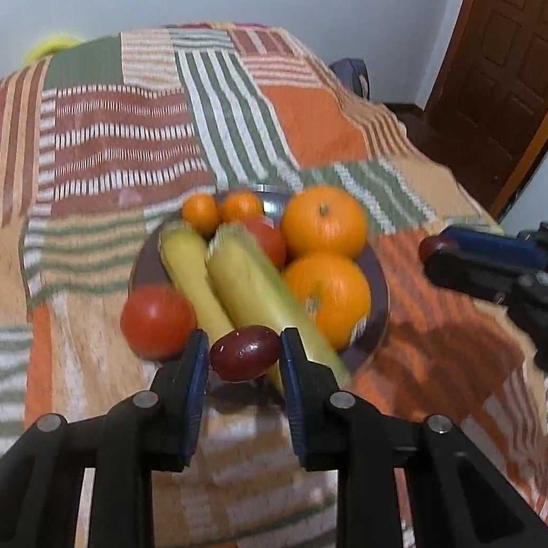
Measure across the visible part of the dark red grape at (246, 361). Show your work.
Real span ≈ 2.0 cm
Edge pixels: (240, 328), (250, 381)
Span in pixels = √((250 - 240)² + (381 - 328)²) = 54 px
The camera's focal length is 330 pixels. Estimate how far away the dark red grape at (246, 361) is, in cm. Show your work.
Distance from the camera = focal length × real span / span in pixels = 330 × 2.0 / 54 = 12.2 cm
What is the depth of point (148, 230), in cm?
28.4
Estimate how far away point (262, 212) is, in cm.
26.6
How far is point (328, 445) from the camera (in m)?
0.07
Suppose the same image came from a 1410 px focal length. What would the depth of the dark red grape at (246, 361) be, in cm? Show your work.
Distance from the camera = focal length × real span / span in pixels = 1410 × 2.0 / 54 = 52.2 cm
